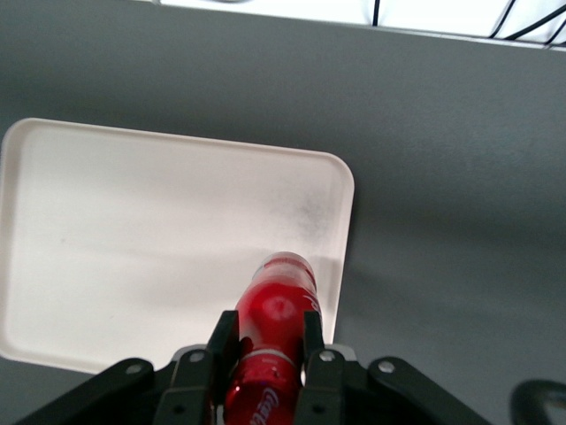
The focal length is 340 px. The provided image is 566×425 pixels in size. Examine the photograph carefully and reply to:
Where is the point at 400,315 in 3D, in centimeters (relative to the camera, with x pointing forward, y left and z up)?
(35.4, -11.8, -10.7)

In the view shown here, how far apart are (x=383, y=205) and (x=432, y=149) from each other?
7.5 centimetres

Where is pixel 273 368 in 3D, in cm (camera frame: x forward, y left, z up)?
(11.9, 0.5, -5.5)

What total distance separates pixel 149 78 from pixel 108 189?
129 mm

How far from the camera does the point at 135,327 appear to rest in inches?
14.70

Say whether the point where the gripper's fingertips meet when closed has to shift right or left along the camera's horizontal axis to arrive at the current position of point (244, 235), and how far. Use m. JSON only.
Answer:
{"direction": "left", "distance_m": 0.036}

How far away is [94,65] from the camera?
1.205 ft

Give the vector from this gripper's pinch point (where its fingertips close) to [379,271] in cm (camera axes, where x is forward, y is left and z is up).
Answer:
(19.9, -10.6, -0.7)

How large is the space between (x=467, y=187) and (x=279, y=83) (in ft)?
0.723

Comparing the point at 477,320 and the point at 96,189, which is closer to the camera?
the point at 477,320

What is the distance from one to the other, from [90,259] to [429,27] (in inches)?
17.19

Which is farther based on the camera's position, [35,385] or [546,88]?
[35,385]

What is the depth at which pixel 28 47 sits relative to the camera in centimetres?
37.2

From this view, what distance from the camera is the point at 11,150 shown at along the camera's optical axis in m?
0.376

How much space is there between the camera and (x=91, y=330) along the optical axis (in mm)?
377

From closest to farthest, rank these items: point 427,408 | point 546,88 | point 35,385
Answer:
point 427,408
point 546,88
point 35,385

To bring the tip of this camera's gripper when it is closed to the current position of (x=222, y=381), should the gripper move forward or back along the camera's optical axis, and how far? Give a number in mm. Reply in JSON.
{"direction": "back", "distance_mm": 32}

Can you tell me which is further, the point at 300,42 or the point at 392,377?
the point at 300,42

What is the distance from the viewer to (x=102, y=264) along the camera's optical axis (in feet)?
1.229

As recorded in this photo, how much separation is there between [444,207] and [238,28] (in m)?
0.283

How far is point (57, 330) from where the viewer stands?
0.380m

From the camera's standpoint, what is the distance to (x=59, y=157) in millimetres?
374

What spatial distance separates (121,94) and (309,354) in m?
0.361

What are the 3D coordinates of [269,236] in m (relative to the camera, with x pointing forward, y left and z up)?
(0.360, 0.019, -0.025)

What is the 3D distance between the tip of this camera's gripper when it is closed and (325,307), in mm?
213

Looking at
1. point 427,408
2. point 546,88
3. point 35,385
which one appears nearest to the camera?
point 427,408

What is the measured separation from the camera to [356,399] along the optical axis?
9.6 centimetres
